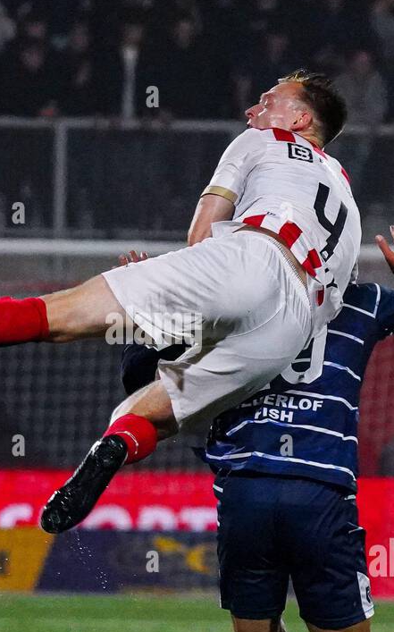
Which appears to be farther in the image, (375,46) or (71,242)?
(375,46)

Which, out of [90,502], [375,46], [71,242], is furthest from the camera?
[375,46]

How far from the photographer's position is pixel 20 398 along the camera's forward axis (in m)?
17.4

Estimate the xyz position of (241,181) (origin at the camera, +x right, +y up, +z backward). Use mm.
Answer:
(136, 408, -6279)

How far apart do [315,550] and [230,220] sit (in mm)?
1125

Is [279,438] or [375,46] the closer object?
[279,438]

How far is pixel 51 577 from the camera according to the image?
16.8m

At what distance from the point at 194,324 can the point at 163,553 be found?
10.8 m

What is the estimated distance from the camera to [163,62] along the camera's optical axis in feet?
62.0

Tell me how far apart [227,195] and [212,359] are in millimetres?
650

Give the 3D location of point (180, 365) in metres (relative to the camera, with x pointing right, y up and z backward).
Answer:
(-0.05, -0.14, -6.05)

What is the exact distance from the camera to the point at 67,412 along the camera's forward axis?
57.5 ft

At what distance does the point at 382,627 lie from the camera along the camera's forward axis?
1493 centimetres

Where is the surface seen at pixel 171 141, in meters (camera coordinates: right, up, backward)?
(-0.21, 1.46, -17.25)

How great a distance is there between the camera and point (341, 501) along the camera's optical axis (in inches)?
231

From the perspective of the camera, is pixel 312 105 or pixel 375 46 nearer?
pixel 312 105

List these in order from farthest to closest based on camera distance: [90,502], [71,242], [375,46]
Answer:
[375,46], [71,242], [90,502]

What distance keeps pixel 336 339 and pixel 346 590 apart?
73cm

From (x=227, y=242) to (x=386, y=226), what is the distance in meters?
11.6

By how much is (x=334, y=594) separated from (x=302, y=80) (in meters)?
1.64

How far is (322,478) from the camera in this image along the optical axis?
19.1ft

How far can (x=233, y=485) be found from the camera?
5.88 m

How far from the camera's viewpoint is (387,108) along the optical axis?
1951 centimetres
